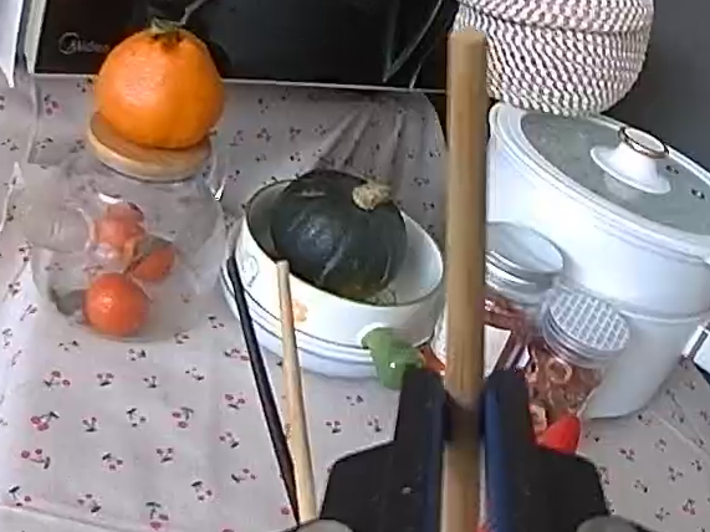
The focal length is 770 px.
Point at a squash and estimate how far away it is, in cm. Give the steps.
Pixel: (340, 226)
Endpoints: (269, 214), (404, 251)
Span in the image = √((404 − 269)² + (251 − 214)²) = 140 px
True span ≈ 9.7 cm
Depth = focal length × true span ÷ span in the image = 770 × 9.7 ÷ 140 = 53.3 cm
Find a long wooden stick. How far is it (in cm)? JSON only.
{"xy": [470, 254], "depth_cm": 13.6}
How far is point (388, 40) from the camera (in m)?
0.694
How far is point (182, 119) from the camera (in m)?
0.427
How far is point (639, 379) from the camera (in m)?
0.556
